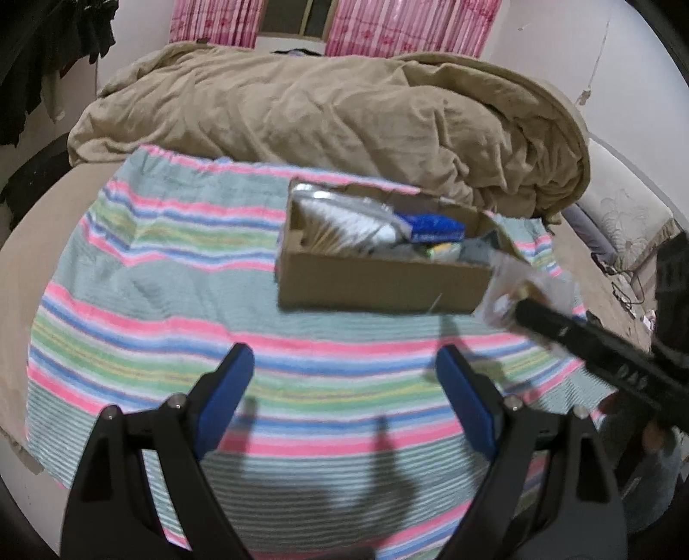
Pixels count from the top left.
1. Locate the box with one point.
<379, 280>
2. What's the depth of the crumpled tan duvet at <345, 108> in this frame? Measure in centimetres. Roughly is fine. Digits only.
37
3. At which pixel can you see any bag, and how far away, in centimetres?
<530, 284>, 15 centimeters
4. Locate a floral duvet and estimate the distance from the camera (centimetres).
Floral duvet not visible
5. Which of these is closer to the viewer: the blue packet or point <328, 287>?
point <328, 287>
